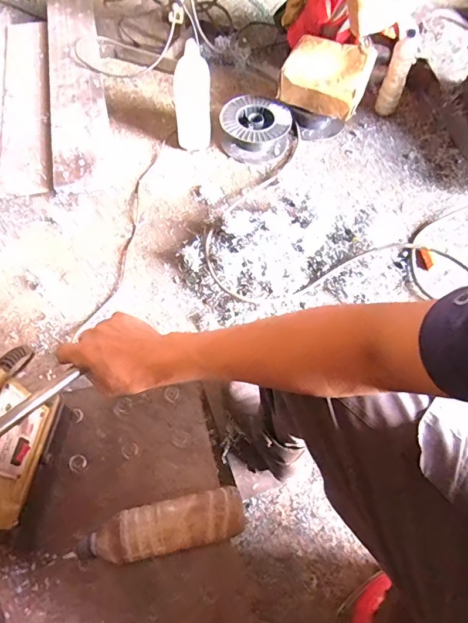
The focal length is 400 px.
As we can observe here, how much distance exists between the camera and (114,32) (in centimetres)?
206.0

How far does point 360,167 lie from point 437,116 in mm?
389

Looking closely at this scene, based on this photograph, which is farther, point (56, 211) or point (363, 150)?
point (363, 150)

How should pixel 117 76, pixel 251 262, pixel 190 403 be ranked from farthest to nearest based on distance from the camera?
1. pixel 117 76
2. pixel 251 262
3. pixel 190 403

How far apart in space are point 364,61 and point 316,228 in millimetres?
699

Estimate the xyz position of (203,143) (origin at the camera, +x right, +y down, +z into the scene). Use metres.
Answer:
(-0.122, -0.666, 1.583)

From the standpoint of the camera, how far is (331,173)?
5.121 feet

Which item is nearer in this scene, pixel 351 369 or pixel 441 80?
pixel 351 369

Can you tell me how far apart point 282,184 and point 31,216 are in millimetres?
906

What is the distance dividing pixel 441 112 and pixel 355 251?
32.55 inches

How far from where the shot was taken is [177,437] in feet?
2.136

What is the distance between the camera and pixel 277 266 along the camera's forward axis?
1.282 metres

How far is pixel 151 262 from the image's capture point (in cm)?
131.8

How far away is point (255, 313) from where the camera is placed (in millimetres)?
1204

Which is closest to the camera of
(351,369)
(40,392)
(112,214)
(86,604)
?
(351,369)

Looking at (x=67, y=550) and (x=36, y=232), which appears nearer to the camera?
(x=67, y=550)

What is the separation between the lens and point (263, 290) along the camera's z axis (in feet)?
4.050

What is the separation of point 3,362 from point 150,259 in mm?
810

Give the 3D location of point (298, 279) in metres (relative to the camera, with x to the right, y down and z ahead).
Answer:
(0.208, -0.103, 1.287)

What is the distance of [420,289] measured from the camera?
1.291 meters

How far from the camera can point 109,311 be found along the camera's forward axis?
48.04 inches

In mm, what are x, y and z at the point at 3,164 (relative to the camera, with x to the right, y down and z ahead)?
(-832, -532, 1445)

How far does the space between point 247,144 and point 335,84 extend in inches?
14.38
